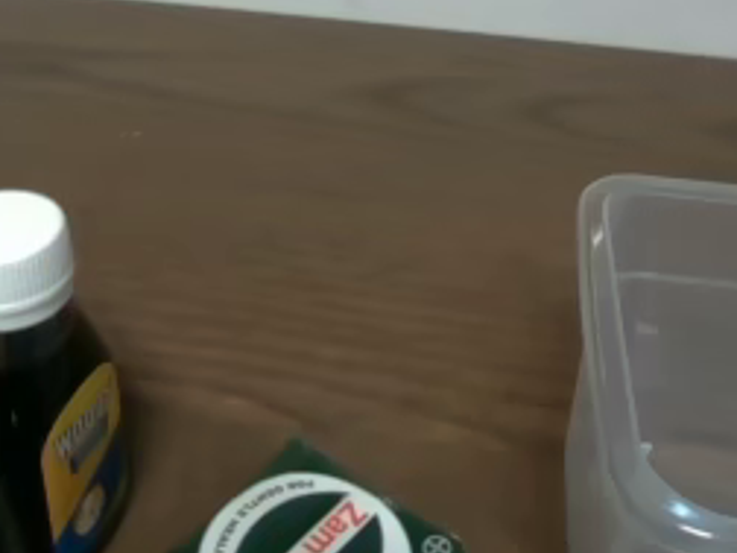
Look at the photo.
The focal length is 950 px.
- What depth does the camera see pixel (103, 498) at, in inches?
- The camera is 11.0 inches from pixel (103, 498).
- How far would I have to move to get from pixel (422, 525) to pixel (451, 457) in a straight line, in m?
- 0.056 meters
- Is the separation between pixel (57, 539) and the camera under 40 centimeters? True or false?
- true
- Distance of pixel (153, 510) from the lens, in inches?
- Depth: 11.9 inches.
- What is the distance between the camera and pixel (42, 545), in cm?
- It's about 26.3 centimeters away.
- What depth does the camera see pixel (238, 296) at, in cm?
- Pixel (238, 296) sits about 38.6 centimeters away.
